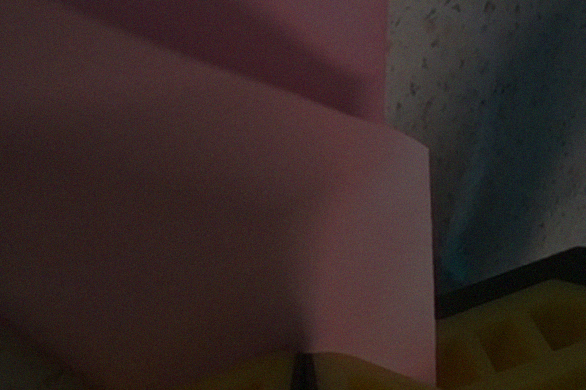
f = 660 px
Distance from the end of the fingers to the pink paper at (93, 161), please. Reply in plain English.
Around 51 millimetres, I'd say.
